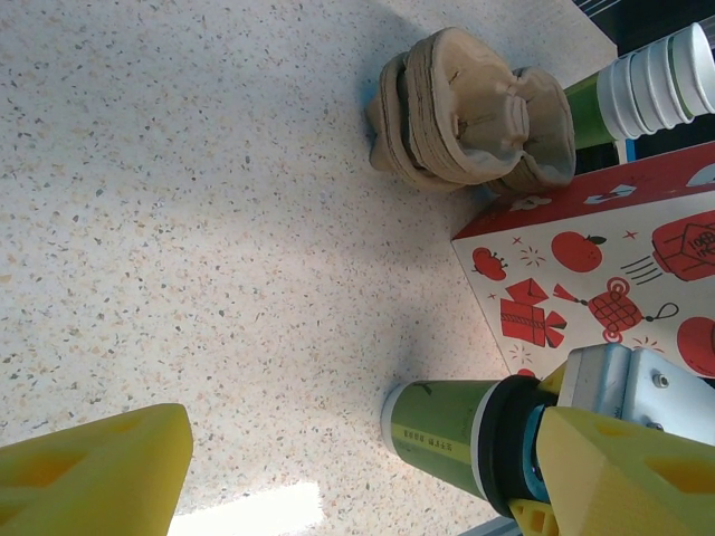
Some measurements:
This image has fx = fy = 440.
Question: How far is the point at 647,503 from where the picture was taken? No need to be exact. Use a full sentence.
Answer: The z-distance from the camera to the point at 647,503 is 6 centimeters.

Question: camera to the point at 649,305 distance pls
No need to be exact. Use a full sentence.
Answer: The point at 649,305 is at a depth of 33 centimeters.

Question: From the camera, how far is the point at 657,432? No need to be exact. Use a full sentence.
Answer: The point at 657,432 appears at a camera distance of 8 centimeters.

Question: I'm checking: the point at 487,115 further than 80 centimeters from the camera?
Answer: No

